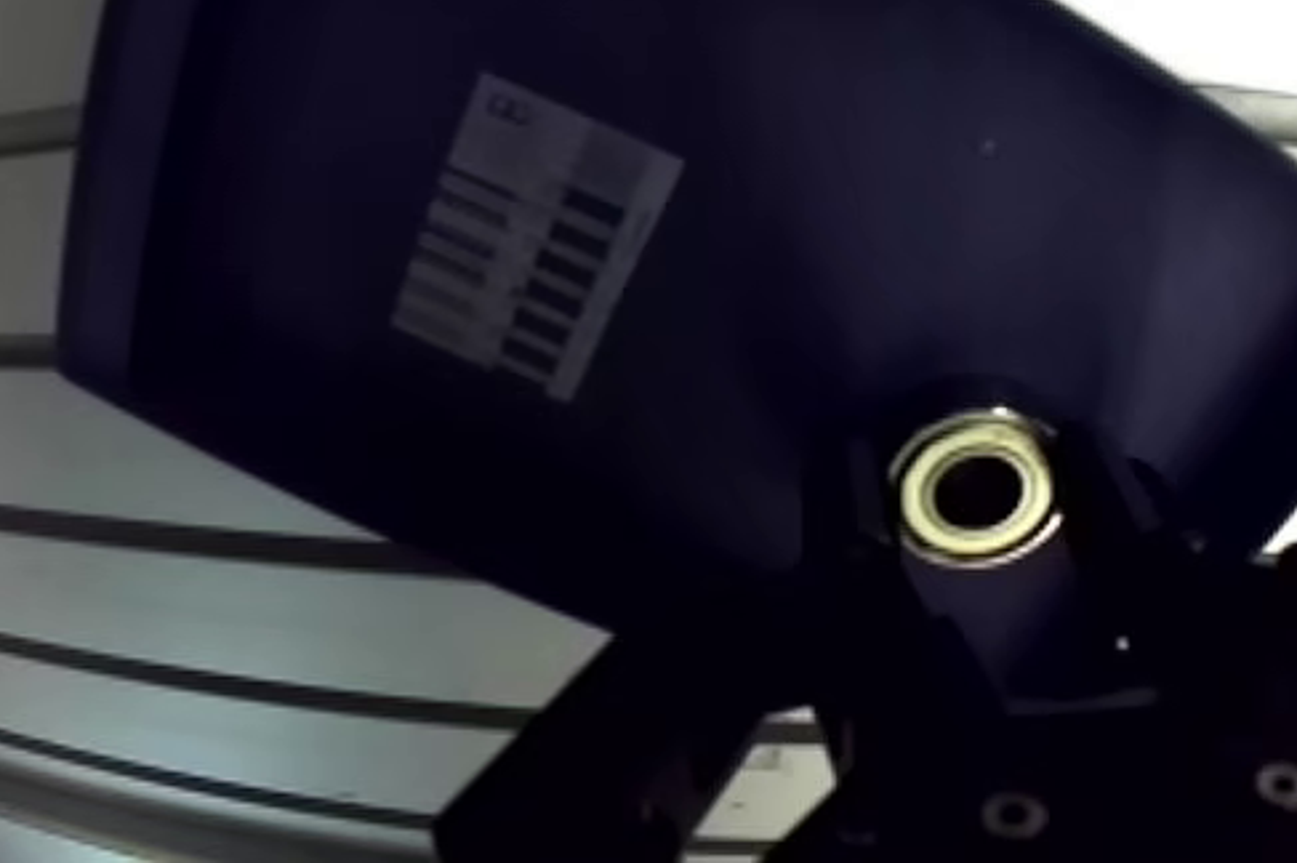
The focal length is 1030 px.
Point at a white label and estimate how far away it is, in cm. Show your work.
Pixel: (533, 235)
Endpoints: (434, 197), (626, 283)
Size in the image = √((626 − 434)² + (283 − 197)²) = 210 px
True size ≈ 3.6 cm
Depth = focal length × true size ÷ size in the image = 1030 × 3.6 ÷ 210 = 17.7 cm
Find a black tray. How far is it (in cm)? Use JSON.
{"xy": [739, 153], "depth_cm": 15.8}
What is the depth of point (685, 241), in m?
0.165
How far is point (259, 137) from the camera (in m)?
0.154
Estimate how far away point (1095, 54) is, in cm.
15.1
